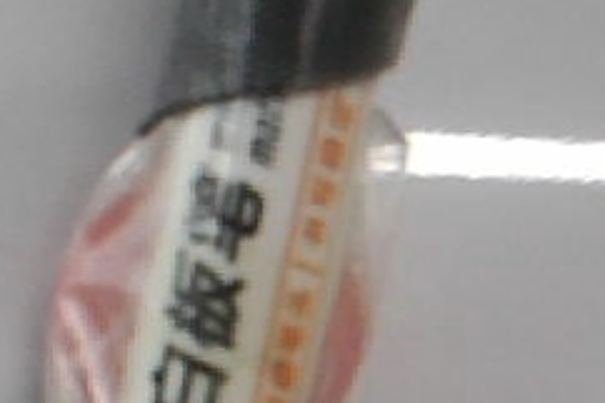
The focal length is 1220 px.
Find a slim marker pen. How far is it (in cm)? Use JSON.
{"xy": [208, 329], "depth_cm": 10.1}
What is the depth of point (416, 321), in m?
0.130
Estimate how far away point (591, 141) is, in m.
0.131
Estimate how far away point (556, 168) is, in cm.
13.1
